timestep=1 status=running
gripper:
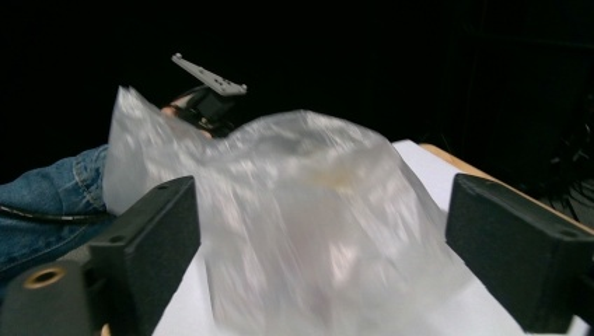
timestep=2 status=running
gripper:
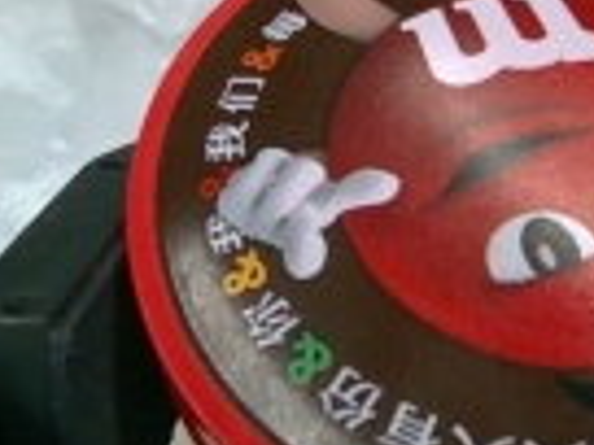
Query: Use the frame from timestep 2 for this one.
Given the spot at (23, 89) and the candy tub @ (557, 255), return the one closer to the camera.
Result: The candy tub @ (557, 255)
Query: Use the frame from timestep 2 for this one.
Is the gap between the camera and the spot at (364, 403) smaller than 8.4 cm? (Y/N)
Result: Y
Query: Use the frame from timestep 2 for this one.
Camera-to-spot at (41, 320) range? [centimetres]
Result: 6.8 cm
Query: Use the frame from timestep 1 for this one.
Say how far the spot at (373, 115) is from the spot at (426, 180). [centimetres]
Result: 95.4 cm
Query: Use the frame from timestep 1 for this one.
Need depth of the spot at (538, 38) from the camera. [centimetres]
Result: 118.1 cm
